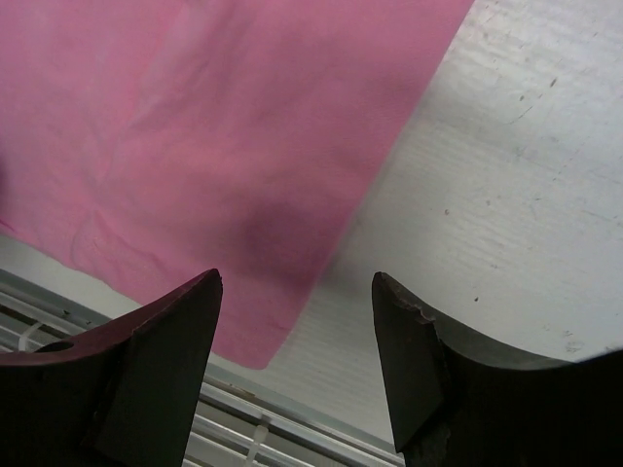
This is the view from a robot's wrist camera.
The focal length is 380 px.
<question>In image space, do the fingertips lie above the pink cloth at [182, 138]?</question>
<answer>no</answer>
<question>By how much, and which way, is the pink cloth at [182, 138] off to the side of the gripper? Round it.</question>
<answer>left by 2in</answer>
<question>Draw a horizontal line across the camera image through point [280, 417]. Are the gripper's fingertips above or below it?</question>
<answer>above</answer>
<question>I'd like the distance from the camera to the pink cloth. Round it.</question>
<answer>7in</answer>
